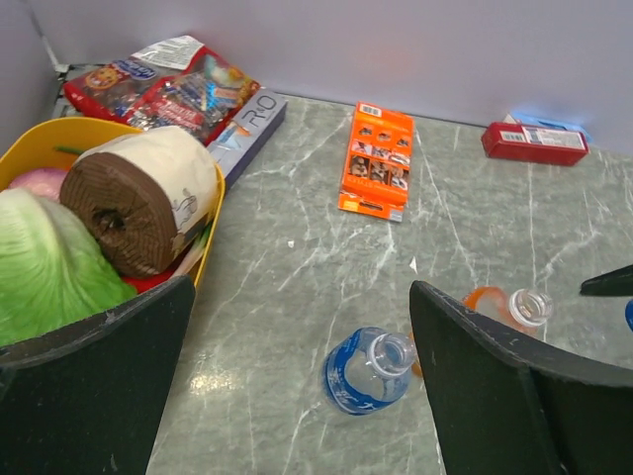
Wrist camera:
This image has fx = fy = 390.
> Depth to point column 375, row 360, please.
286 mm
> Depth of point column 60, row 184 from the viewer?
364 mm
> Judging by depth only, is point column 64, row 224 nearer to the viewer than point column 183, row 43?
yes
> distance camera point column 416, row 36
569 mm
